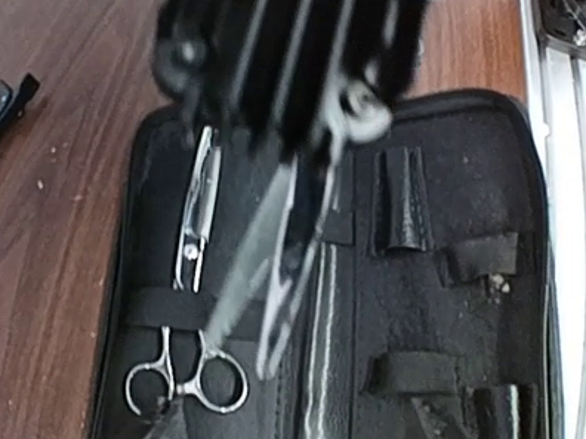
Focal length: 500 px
Which lies at a greater distance from the gripper's fingertips, the black clip @ [9, 104] or the black pouch @ [418, 389]? the black clip
In the camera view, which way is the black clip @ [9, 104] from the long scissors @ [207, 163]: left or right? left
Does forward motion of 0.1 metres put the gripper's fingertips on the far side of the point level with the long scissors @ [207, 163]? True or false? false
Taking the long scissors @ [207, 163] as the starting point, is the black pouch @ [418, 389] up or down in the frame? down
